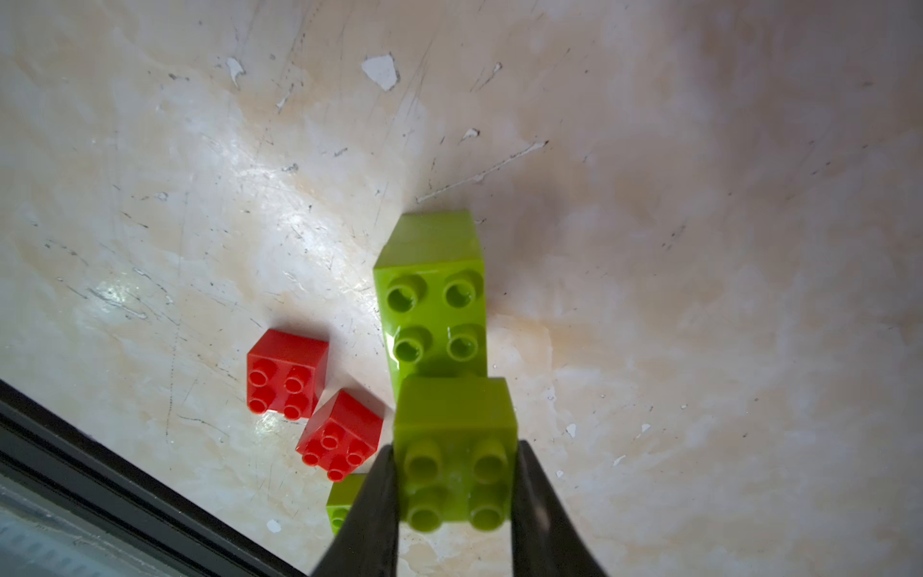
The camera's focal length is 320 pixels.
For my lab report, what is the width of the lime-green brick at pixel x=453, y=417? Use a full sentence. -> The breadth of the lime-green brick at pixel x=453, y=417 is about 3.0 cm.
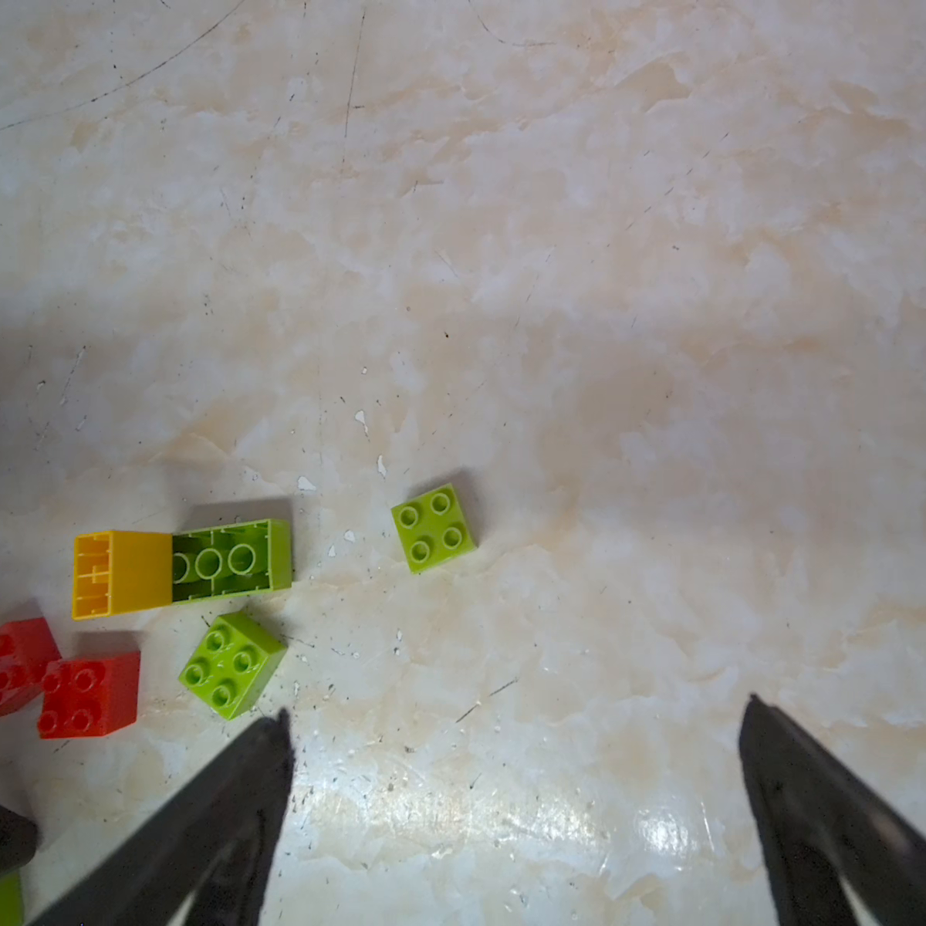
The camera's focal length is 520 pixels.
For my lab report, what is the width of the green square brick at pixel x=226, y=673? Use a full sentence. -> The breadth of the green square brick at pixel x=226, y=673 is about 3.4 cm.
